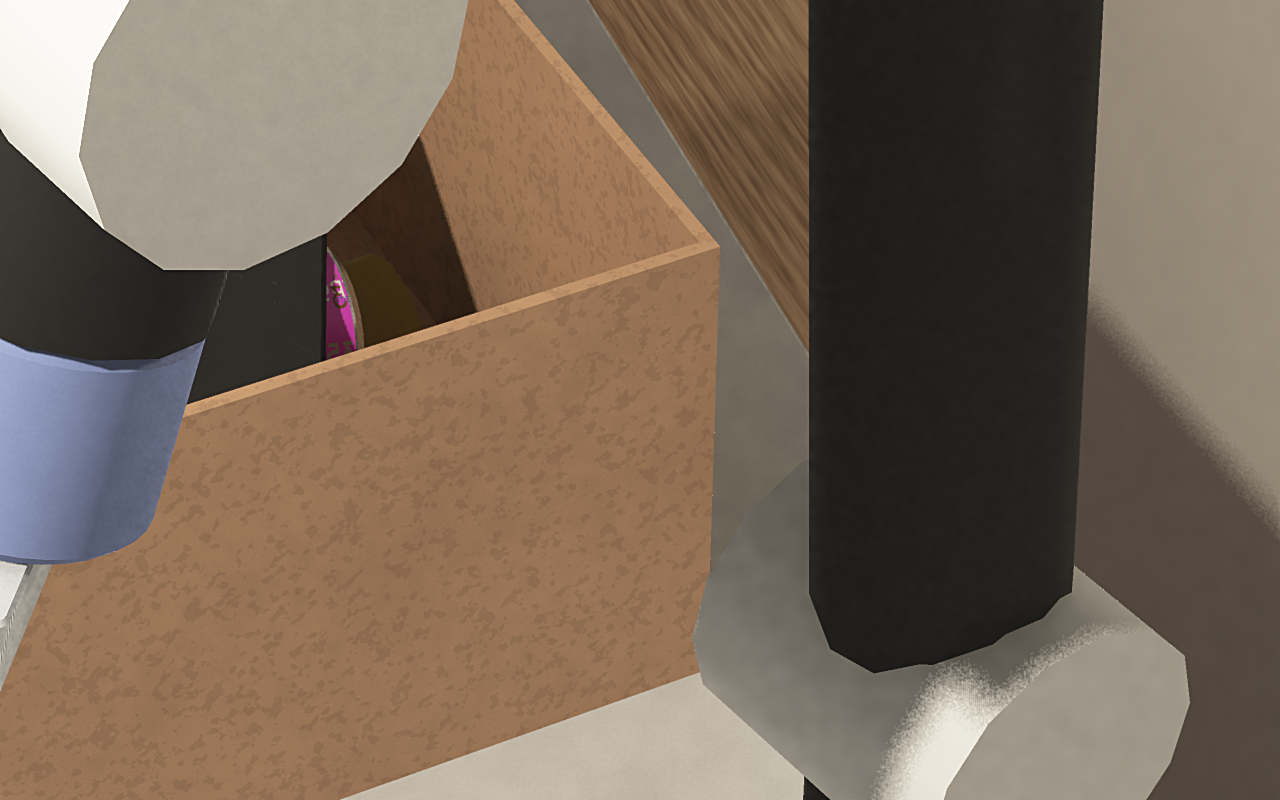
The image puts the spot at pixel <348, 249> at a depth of 5.3 feet.
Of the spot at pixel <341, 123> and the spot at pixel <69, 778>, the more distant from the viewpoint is the spot at pixel <69, 778>.
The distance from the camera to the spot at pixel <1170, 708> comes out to 3.8 feet.
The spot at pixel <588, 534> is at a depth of 4.6 feet.
